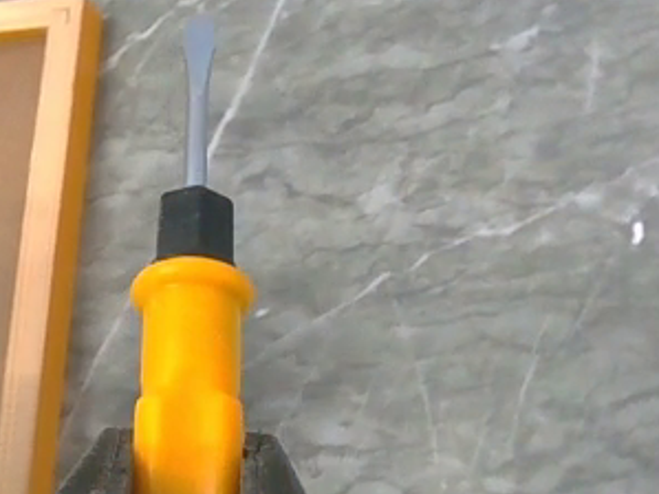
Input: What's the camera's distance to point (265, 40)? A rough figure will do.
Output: Roughly 38 cm from the viewpoint.
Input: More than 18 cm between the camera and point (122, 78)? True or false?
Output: True
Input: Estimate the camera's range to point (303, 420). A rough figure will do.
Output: It's about 33 cm away.
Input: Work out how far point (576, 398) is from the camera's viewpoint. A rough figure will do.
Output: Estimated at 32 cm.
